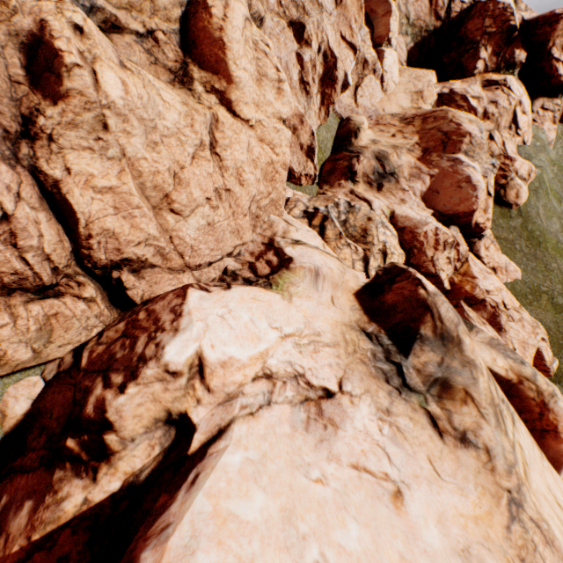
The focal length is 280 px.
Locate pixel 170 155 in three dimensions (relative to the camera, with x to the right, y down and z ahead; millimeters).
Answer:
(-2559, -2903, 6473)

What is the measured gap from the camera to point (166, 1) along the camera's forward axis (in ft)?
21.0

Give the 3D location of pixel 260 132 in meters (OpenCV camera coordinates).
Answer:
(-0.57, -4.09, 7.73)

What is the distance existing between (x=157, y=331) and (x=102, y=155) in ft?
12.4

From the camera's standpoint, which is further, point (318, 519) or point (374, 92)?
point (374, 92)

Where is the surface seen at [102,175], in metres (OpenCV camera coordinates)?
(-3.66, -2.17, 5.76)

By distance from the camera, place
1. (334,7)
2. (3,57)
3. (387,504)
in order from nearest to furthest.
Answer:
(387,504) → (3,57) → (334,7)

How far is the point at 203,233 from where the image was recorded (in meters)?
7.27

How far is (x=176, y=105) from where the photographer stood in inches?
253

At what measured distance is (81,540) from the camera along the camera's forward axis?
12.7 feet

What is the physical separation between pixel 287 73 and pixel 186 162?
6276 millimetres

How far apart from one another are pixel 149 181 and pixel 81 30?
267 cm

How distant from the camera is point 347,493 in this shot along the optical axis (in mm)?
4418

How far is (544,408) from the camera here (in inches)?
310

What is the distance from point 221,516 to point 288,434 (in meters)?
2.15

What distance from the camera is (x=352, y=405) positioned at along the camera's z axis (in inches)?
227

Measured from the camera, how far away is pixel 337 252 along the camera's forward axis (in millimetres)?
9234

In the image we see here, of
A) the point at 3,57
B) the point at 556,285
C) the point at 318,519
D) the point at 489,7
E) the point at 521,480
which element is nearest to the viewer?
the point at 318,519

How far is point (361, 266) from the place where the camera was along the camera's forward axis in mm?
9453

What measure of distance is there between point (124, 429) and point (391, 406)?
17.2 ft

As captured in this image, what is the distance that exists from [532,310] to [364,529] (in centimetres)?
1401

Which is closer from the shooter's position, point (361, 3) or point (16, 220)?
point (16, 220)

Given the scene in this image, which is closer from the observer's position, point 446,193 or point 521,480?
point 521,480
